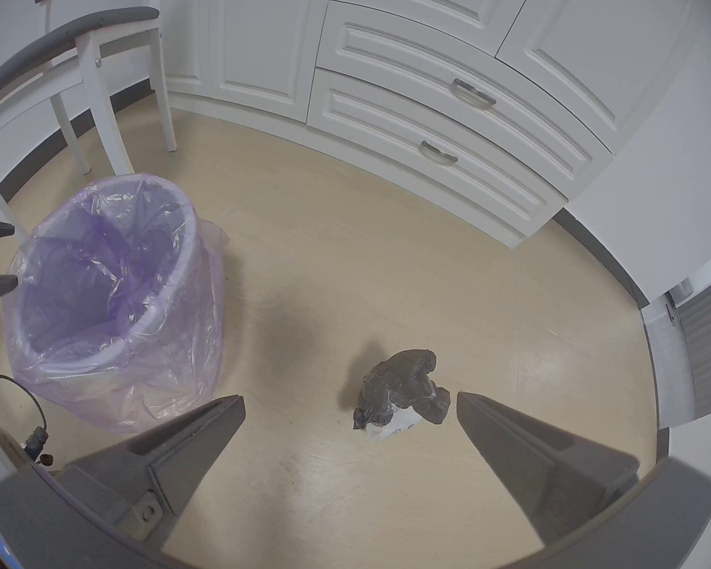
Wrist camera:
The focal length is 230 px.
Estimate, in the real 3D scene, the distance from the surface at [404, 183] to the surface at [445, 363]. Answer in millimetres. My estimate is 543 millimetres.
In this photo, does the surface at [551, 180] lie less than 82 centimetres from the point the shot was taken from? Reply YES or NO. YES
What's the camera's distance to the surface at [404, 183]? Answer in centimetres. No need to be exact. 70 centimetres.
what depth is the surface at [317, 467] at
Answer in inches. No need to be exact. 12 inches.
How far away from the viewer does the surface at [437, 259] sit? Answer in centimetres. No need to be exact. 59 centimetres or so.
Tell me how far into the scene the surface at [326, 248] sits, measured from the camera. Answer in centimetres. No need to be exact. 51 centimetres, roughly.
